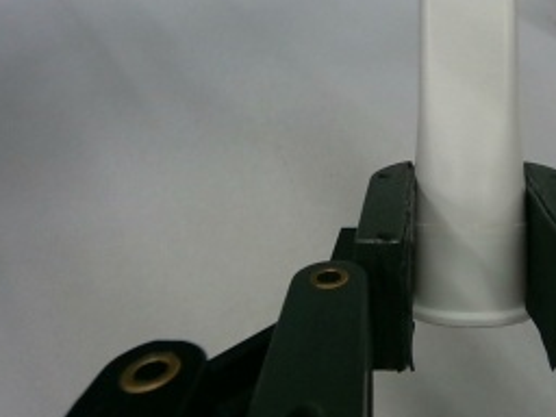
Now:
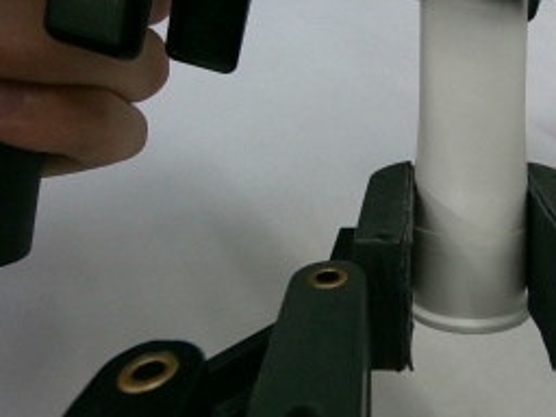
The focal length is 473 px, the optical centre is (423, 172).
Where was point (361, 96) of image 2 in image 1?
out of view
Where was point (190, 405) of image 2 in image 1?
on the gripper
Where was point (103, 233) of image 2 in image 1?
[26, 133]
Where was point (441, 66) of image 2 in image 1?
moved
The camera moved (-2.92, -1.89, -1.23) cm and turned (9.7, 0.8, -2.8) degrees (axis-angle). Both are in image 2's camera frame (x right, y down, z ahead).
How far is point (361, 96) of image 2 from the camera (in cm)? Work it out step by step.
In image 1: out of view, so can't triangulate
Estimated depth ≈ 30.3 cm
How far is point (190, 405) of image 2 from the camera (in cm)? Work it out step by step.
In image 1: it moves with the camera, so can't triangulate
Estimated depth ≈ 5.3 cm
